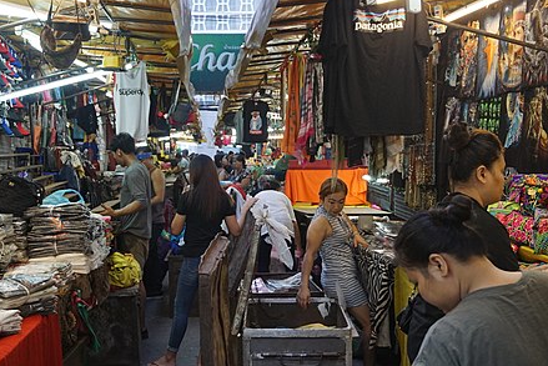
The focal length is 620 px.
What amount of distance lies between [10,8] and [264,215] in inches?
150

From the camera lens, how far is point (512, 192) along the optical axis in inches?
193

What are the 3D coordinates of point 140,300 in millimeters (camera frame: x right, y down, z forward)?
(-1403, 1229, 6500)

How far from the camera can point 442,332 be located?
5.68 feet

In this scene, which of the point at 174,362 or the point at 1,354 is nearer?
the point at 1,354

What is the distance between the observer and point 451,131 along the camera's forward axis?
10.3ft

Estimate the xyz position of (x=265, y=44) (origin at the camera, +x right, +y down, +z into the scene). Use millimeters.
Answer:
(-102, -1606, 7103)

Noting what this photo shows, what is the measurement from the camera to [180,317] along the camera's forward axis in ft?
18.1

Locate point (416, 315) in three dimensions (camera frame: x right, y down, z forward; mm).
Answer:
(597, 555, 2659)

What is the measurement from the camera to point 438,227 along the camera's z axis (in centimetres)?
185

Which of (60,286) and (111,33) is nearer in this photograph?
(60,286)

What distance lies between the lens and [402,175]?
7.32 m

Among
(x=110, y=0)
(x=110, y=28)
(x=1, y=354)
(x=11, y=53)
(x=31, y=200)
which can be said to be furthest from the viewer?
(x=11, y=53)

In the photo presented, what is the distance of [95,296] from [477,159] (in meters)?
3.53

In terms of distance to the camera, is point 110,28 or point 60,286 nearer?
point 60,286

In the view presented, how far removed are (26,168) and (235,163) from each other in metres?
8.31

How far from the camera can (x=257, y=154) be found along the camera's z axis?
91.7 feet

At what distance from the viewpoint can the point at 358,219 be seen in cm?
779

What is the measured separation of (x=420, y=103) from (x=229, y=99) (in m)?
9.01

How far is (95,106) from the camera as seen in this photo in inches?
474

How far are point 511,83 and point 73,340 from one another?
13.5ft

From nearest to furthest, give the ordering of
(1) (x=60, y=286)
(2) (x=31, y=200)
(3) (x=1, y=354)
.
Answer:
(3) (x=1, y=354) → (1) (x=60, y=286) → (2) (x=31, y=200)

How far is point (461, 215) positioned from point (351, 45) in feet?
10.5
